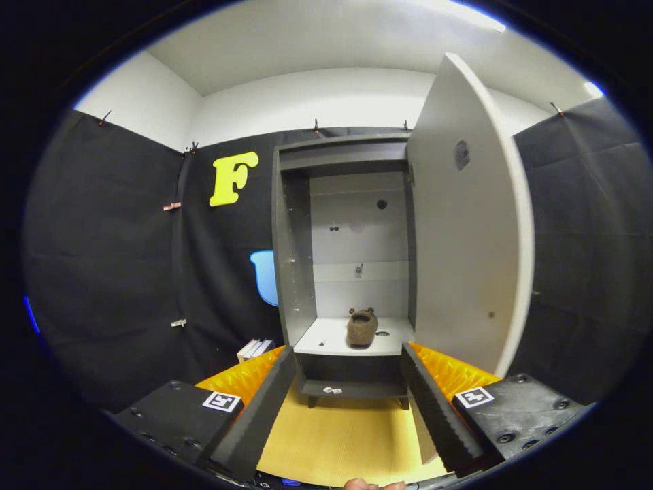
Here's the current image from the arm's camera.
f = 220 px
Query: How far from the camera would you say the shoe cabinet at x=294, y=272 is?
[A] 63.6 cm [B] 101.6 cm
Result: A
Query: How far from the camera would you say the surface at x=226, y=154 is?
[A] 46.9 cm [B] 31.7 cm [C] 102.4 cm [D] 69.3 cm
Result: C
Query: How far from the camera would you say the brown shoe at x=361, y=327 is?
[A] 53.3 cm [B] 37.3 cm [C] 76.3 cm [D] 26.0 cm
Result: A
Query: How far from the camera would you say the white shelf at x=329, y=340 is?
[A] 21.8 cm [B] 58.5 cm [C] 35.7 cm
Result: B
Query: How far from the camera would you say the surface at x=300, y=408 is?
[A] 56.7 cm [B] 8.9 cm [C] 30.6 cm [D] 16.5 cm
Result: A
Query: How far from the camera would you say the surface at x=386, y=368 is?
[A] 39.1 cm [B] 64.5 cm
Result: B
